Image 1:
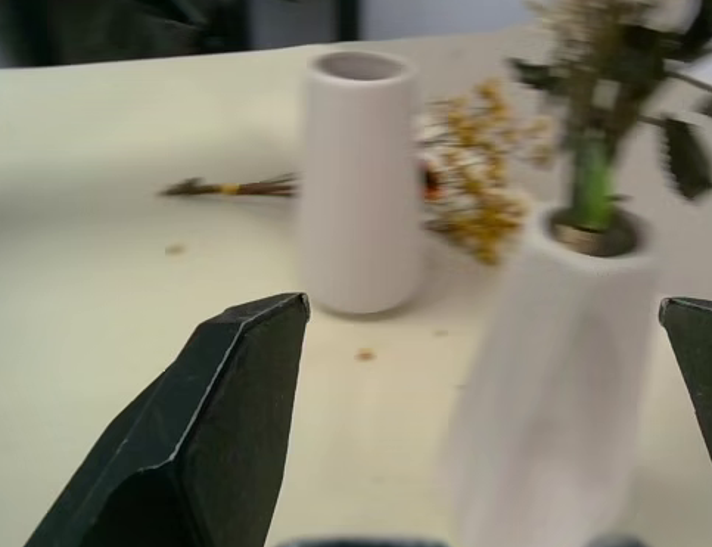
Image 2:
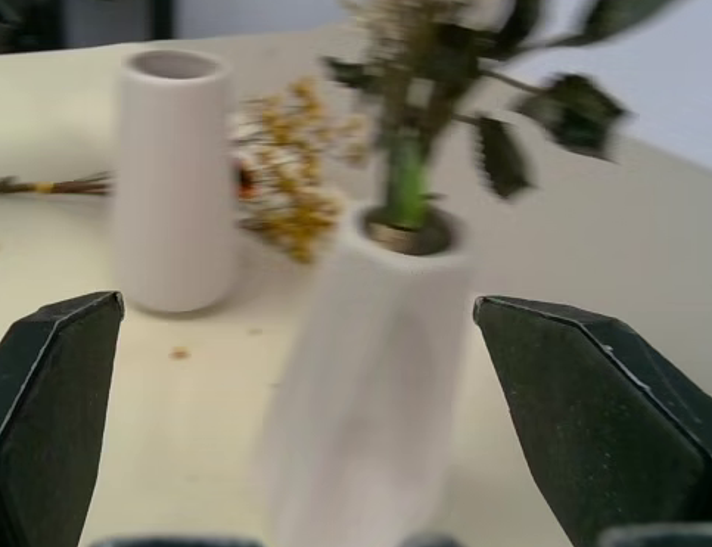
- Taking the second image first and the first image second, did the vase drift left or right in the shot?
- Right
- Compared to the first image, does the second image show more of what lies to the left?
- No
